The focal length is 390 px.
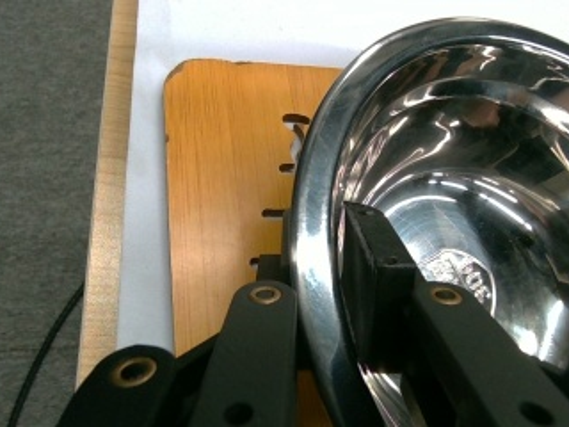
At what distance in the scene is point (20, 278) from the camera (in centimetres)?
74.9

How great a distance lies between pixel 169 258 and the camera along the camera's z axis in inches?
4.47

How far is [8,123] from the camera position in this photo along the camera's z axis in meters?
0.851

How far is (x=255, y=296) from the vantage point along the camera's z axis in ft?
0.232

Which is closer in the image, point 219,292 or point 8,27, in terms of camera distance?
point 219,292

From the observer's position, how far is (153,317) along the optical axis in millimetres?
107

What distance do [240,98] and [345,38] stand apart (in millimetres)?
61

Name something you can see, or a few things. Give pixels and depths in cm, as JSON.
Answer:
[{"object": "bowl", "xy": [496, 178], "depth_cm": 13.2}]

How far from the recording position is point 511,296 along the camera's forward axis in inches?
4.64

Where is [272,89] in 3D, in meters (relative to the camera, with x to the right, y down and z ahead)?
(-0.004, -0.044, 0.137)

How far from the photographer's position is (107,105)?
147mm

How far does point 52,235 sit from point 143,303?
801mm

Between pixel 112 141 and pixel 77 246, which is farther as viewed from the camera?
pixel 77 246

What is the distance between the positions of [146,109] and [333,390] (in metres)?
0.105

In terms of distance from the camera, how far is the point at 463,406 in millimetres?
52

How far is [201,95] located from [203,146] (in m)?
0.020

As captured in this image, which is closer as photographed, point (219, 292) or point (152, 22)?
point (219, 292)

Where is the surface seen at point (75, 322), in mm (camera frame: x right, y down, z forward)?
(-397, 208, 744)
